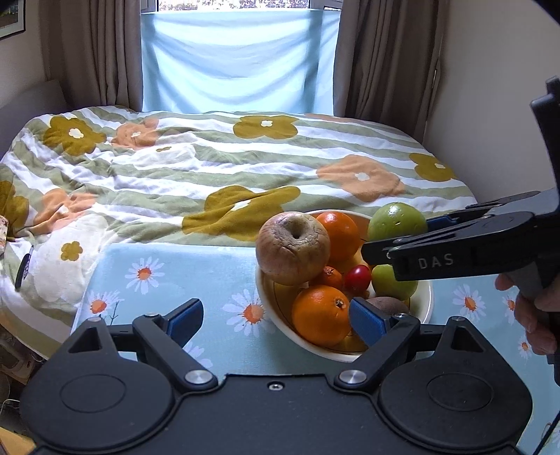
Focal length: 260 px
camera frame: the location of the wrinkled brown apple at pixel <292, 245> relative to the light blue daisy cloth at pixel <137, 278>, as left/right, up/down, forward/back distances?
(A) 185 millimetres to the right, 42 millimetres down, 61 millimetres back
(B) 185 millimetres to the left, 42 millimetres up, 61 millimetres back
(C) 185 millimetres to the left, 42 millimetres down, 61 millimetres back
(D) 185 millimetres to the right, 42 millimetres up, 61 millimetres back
D
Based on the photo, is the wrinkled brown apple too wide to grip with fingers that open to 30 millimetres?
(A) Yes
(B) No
A
